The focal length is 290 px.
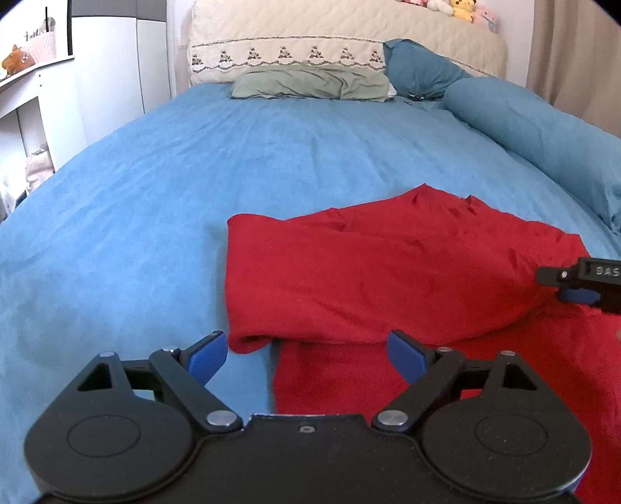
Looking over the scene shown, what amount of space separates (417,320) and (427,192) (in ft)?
0.752

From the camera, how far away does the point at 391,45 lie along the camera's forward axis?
3.375 feet

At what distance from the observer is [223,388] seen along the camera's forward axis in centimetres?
16.8

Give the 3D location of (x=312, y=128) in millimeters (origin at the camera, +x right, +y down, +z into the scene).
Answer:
(12, -322, 601)

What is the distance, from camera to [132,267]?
0.802 ft

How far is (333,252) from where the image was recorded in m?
0.250

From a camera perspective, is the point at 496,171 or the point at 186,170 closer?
the point at 186,170

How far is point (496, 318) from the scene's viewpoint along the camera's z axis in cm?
20.2

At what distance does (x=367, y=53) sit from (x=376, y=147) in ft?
3.311

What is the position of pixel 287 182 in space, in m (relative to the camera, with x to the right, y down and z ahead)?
(-0.027, -0.120, 0.380)

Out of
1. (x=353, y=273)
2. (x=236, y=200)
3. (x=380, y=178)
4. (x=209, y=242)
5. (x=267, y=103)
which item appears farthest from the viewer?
(x=267, y=103)

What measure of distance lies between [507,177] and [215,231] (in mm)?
560

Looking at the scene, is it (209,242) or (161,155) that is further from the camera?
(161,155)

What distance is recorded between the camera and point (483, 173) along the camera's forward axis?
0.469m

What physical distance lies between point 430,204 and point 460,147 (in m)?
0.381

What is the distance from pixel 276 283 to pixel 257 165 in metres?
0.274

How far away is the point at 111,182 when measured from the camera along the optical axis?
38.3 centimetres

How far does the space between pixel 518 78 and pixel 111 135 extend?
1.834 meters

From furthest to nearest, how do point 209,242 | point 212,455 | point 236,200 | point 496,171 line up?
point 496,171 → point 236,200 → point 209,242 → point 212,455

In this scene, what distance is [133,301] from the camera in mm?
214

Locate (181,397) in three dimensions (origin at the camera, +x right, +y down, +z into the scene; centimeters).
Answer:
(-3.4, 3.4, 6.7)

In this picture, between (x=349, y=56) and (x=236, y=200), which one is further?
(x=349, y=56)

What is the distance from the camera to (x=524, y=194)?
1.369 ft
